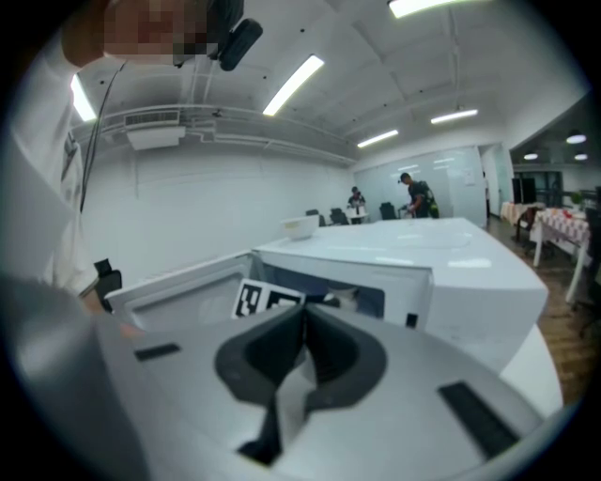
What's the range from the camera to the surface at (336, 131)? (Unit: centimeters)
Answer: 421.7
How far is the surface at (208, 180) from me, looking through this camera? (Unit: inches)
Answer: 97.7
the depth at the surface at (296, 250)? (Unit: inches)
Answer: 9.9
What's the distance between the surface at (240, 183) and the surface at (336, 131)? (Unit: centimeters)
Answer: 383.8
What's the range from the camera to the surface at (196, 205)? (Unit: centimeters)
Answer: 234.9
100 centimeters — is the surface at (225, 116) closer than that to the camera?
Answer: No.
